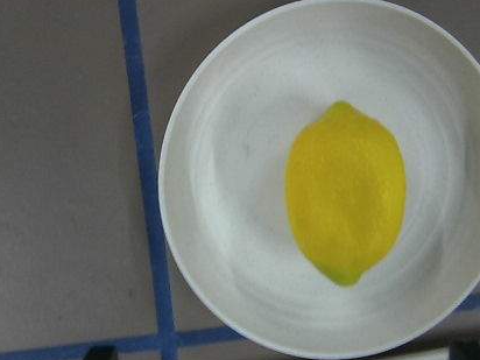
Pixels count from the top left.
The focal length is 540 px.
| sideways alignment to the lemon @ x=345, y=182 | right: 1.5 inches |
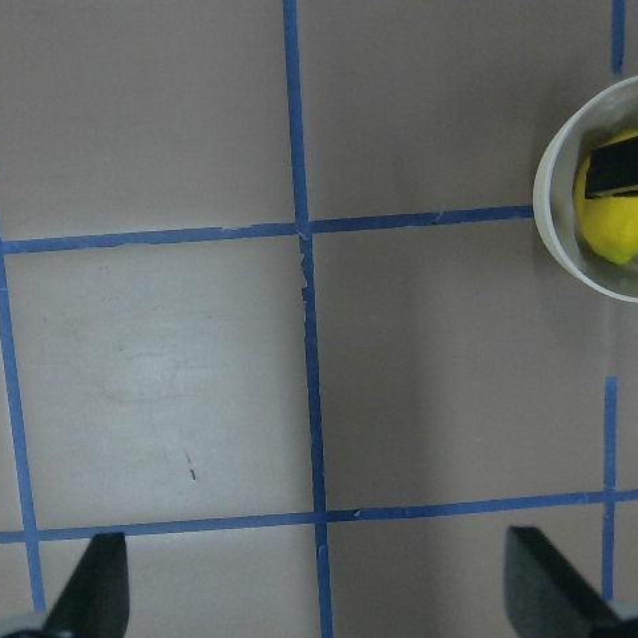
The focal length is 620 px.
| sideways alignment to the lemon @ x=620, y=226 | right: 9.1 inches |
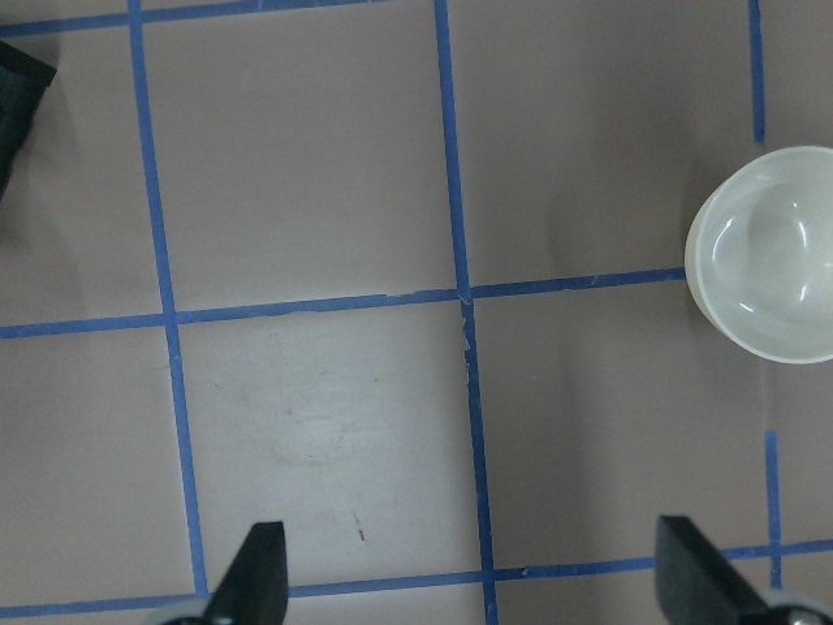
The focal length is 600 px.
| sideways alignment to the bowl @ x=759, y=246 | right: 10.1 inches |
